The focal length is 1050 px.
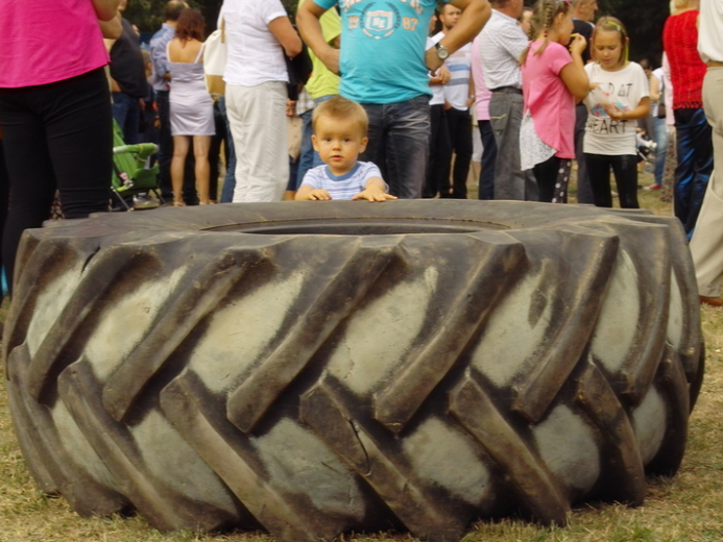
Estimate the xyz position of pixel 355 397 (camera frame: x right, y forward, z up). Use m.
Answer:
(-0.01, 2.10, -0.25)

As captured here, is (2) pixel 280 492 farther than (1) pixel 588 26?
No

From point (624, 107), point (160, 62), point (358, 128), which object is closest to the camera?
point (358, 128)

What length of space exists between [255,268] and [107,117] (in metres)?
2.13

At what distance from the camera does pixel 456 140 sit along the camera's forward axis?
10.3 m

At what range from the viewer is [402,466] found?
2118mm

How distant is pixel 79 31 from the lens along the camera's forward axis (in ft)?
12.9

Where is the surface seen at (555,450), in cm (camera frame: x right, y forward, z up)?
(41, 223, -38)

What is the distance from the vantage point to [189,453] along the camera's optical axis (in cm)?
220

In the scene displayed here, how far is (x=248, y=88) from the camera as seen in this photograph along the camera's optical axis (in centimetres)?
603

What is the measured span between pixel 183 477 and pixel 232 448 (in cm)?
17

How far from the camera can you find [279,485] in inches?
85.1

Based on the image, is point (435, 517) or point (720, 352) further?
point (720, 352)

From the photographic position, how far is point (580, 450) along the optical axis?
2.27 meters

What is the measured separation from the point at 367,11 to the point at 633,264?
2.98 m

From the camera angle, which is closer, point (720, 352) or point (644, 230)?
point (644, 230)

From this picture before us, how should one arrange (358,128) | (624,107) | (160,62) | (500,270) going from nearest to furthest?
1. (500,270)
2. (358,128)
3. (624,107)
4. (160,62)

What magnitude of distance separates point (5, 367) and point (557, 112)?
4.87 meters

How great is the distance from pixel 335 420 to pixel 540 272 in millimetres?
530

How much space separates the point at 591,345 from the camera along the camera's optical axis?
2241 millimetres

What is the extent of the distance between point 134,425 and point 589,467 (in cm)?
99

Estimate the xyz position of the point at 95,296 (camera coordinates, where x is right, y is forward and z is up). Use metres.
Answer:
(-0.57, 2.26, -0.05)

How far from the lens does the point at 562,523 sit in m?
2.30
